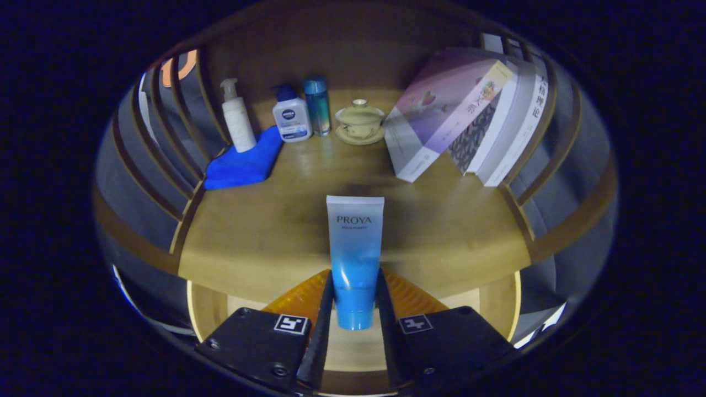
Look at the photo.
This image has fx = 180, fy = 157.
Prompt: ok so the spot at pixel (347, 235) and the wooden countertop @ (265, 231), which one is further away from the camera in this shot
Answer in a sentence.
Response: Between the spot at pixel (347, 235) and the wooden countertop @ (265, 231), the more distant from the lens is the wooden countertop @ (265, 231).

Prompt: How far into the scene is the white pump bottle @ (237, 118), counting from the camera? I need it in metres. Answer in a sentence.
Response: The image puts the white pump bottle @ (237, 118) at a depth of 0.234 m.

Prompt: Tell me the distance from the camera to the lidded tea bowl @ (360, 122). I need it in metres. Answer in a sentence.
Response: The lidded tea bowl @ (360, 122) is at a depth of 0.243 m.

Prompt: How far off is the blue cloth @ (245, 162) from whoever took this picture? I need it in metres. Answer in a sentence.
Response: The camera sees the blue cloth @ (245, 162) at a depth of 0.240 m.

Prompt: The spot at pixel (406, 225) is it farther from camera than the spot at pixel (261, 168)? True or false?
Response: false

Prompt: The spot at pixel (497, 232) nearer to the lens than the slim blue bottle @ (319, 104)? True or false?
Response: true

